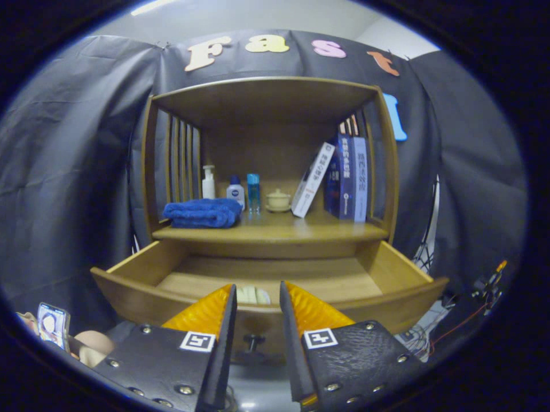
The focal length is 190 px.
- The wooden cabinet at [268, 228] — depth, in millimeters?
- 423 millimeters
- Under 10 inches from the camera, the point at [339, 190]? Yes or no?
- No
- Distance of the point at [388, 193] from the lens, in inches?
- 14.0 inches
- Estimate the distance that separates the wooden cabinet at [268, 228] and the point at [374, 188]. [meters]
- 0.293 meters
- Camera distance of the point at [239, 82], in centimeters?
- 32.5 centimeters
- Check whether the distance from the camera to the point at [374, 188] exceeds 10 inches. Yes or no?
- Yes
